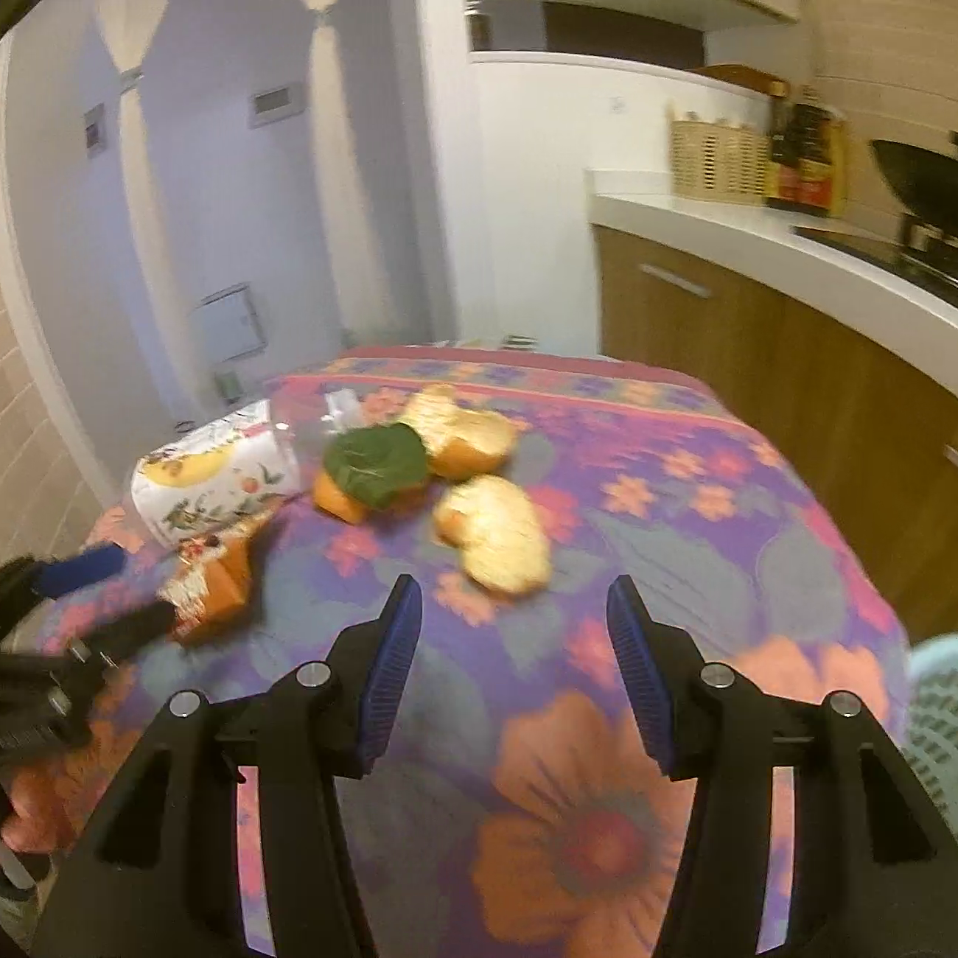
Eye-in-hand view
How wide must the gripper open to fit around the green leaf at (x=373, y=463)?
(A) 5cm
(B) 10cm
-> A
